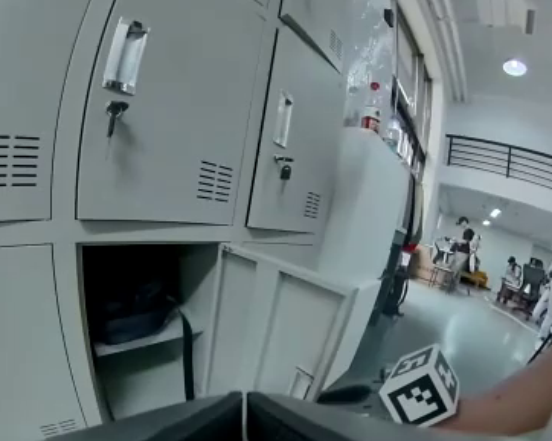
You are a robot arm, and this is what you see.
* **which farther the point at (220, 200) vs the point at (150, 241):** the point at (220, 200)
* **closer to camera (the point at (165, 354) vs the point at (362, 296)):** the point at (165, 354)
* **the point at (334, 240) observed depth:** 70 centimetres
